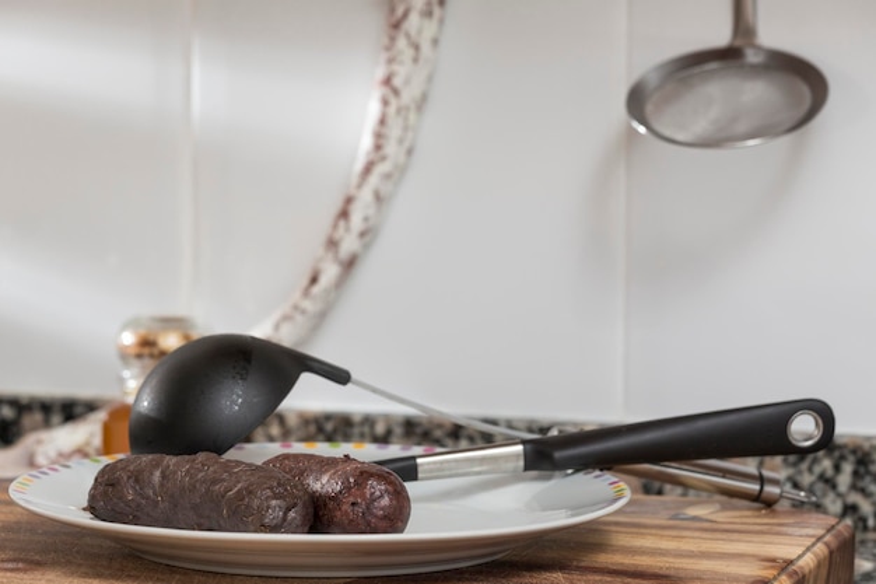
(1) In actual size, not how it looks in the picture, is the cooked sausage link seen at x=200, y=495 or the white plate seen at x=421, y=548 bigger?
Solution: white plate
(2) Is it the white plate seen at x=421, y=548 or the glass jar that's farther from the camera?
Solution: glass jar
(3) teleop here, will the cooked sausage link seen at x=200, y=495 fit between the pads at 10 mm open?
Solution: Nope.
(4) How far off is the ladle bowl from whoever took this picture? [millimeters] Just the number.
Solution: 912
